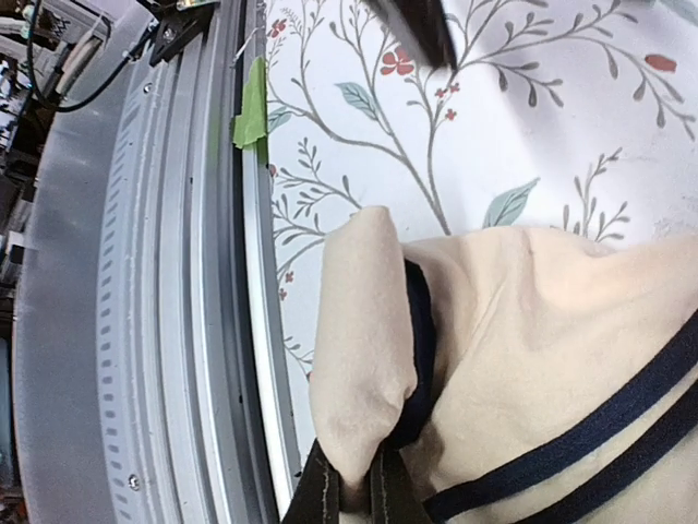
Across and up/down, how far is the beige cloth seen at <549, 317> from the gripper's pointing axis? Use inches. The alignment correction needed for the beige cloth seen at <549, 317> in the gripper's frame is 1.9 inches right and 1.5 inches up.
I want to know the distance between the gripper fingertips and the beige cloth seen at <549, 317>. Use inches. Around 2.5 inches to the beige cloth seen at <549, 317>.
